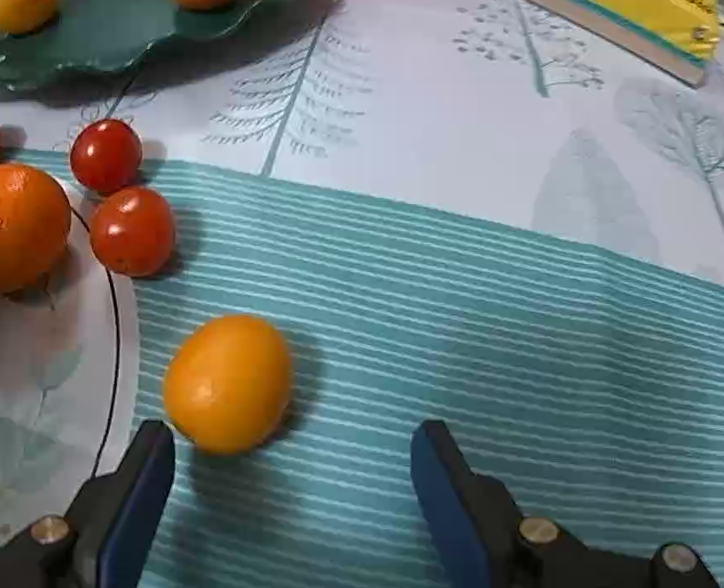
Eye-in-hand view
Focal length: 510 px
measured distance the small yellow-orange fruit @ (227, 381) to pixel (367, 287): 6.2 centimetres
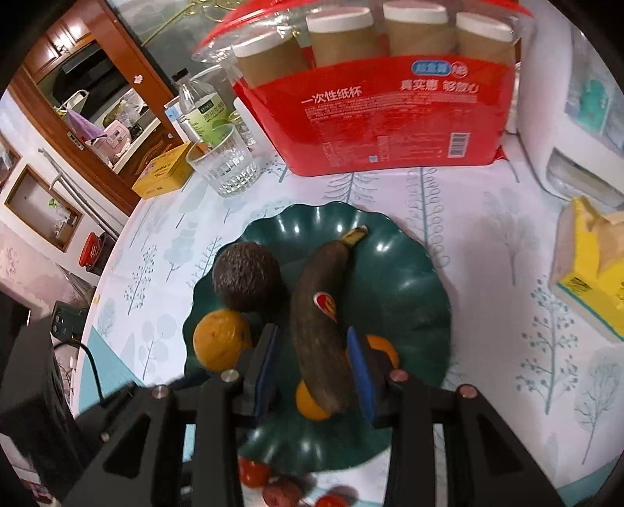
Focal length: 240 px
measured distance pixel (467, 443) to the banana @ (324, 332): 11.3 centimetres
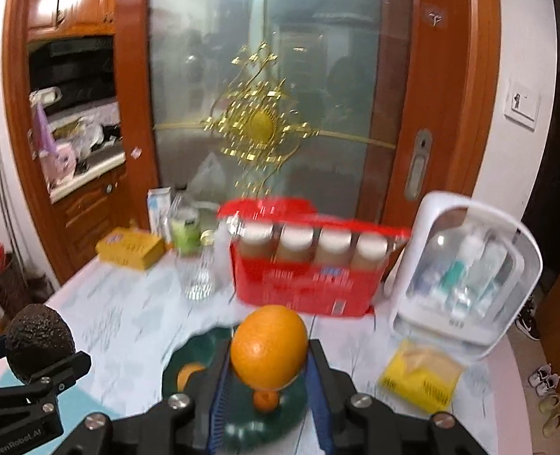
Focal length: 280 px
measured distance pixel (337, 333) to the orange @ (269, 346): 46.7 centimetres
